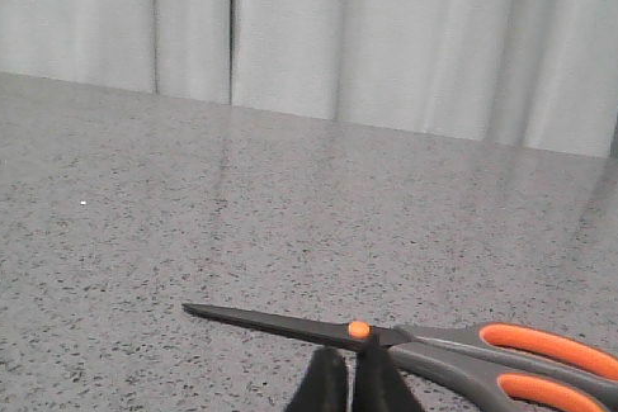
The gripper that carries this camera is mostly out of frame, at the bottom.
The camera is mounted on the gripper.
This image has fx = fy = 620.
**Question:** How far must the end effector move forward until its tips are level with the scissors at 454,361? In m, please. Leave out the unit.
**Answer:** 0.130

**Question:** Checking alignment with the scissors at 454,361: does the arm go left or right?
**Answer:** right

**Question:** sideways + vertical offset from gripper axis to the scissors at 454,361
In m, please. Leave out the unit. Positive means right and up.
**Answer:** (0.045, -0.080)

